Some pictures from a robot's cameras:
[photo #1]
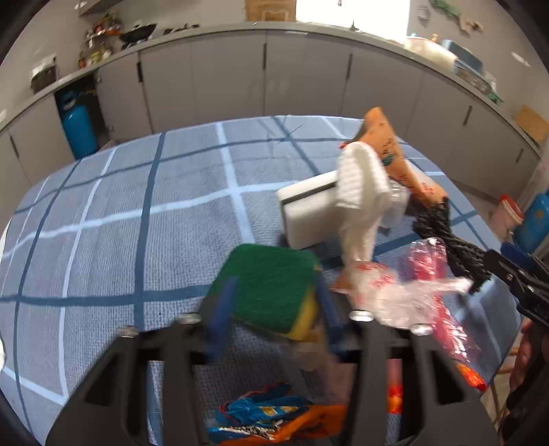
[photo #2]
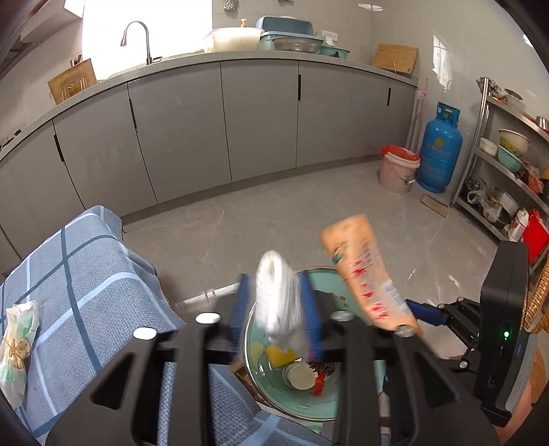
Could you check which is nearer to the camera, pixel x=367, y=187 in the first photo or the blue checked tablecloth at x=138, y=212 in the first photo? Pixel x=367, y=187 in the first photo.
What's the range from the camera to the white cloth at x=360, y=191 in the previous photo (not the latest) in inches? Around 4.3 in.
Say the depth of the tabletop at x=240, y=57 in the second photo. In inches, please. Around 28.6 in.
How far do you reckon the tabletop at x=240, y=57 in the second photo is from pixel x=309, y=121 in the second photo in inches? Around 21.4 in.
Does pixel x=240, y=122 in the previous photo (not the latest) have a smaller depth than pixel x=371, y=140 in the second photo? Yes.
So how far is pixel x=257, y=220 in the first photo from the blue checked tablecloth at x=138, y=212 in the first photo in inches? Around 5.4 in.
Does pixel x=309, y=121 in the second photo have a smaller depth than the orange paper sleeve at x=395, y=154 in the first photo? No.
